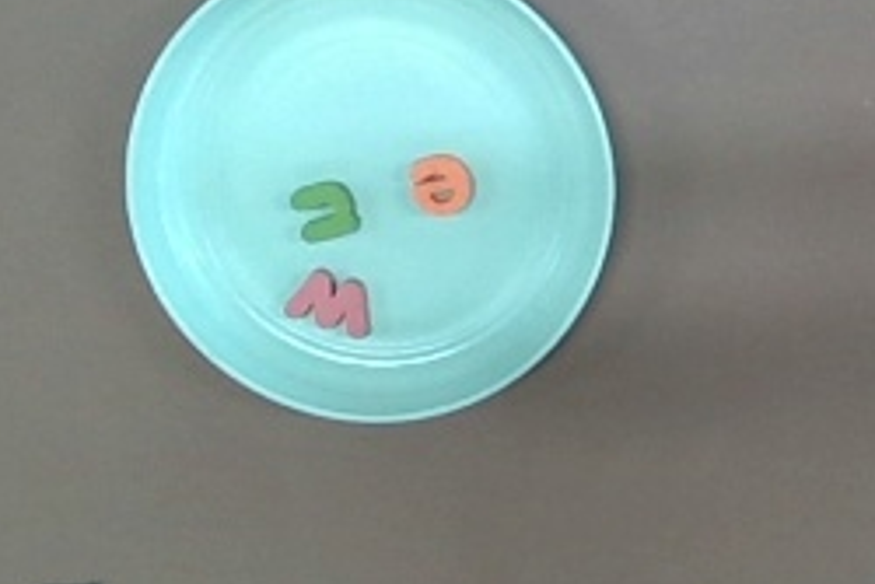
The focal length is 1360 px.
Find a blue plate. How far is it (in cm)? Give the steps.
Location: (372, 180)
Edges: (127, 185), (614, 185)
Size in the image = 614 - 127 = 487 px
True size ≈ 19.8 cm
Depth = focal length × true size / size in the image = 1360 × 19.8 / 487 = 55.3 cm
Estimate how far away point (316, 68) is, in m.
0.562
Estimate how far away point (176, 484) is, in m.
0.598
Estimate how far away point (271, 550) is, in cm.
60.3
